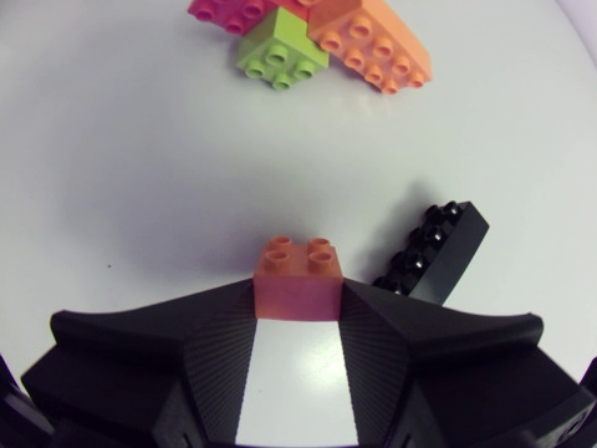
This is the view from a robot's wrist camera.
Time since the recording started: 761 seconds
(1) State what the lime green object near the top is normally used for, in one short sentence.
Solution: It is normally joined to other pieces to build toy structures.
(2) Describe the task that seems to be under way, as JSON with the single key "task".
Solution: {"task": "picking up or placing a small orange-pink brick with the gripper"}
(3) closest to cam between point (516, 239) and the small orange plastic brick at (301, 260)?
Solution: the small orange plastic brick at (301, 260)
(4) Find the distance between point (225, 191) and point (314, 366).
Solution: approx. 3.9 in
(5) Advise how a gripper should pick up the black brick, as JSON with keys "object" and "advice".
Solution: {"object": "black brick", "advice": "Turn the gripper to line up with the brick's angle, then close gently on its two long sides."}
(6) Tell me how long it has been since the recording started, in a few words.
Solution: 761 seconds
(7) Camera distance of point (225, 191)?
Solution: approx. 5.1 in
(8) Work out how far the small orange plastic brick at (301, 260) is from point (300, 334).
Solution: approx. 1.8 in
